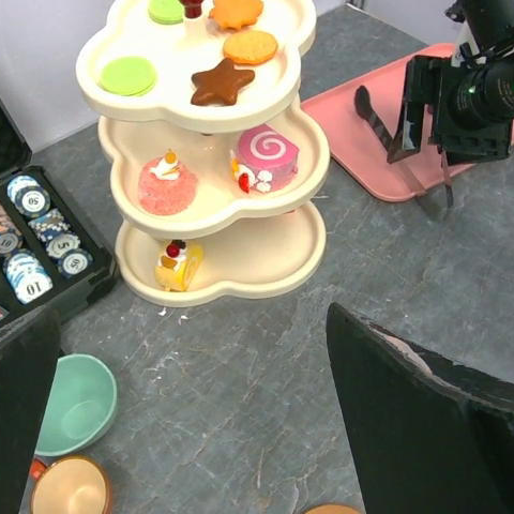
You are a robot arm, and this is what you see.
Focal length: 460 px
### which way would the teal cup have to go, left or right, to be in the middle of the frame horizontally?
Right

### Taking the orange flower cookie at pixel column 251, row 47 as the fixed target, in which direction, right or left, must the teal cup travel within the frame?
Right

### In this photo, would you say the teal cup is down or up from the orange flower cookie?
Down

